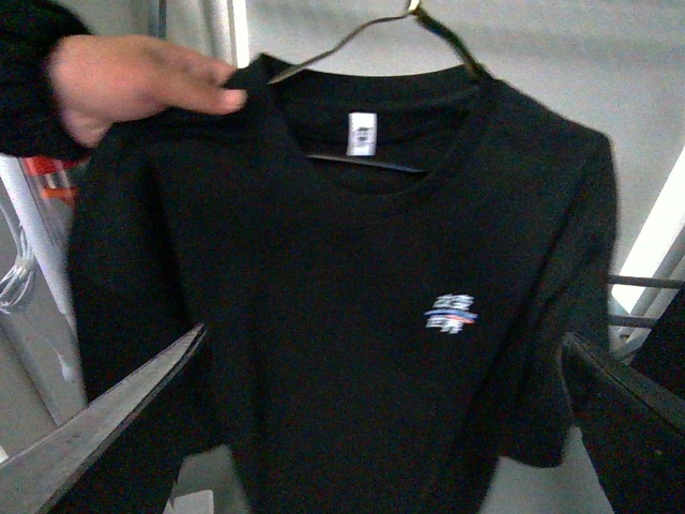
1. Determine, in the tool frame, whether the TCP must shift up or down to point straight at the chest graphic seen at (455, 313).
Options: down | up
down
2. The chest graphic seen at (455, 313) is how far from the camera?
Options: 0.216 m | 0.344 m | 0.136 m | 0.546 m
0.344 m
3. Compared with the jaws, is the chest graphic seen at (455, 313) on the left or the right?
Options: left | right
right
